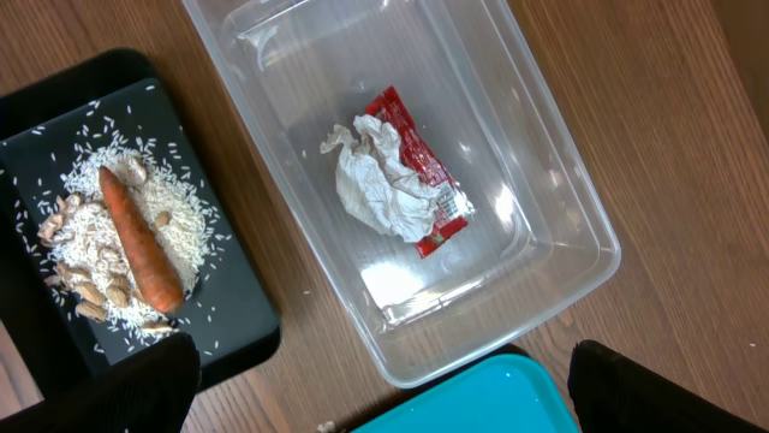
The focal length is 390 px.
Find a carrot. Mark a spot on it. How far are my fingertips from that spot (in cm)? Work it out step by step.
Where the fingertips would meet: pixel (382, 355), depth ≈ 9.5 cm
Carrot: pixel (156, 277), depth ≈ 31.4 cm
Ahead = object depth − fingertip depth = 31.4 − 9.5 = 21.9 cm
Right of the fingertips ≈ -18.5 cm
Down from the fingertips ≈ 1.5 cm
Straight-line distance = √(ahead² + right² + down²) = √(21.9² + (-18.5)² + 1.5²) = 28.7 cm
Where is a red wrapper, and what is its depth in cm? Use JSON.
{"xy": [386, 107], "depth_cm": 30.4}
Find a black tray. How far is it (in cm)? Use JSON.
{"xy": [113, 79], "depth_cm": 32.1}
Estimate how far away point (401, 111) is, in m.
0.303
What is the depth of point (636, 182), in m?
0.381
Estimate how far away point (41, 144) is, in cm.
32.8
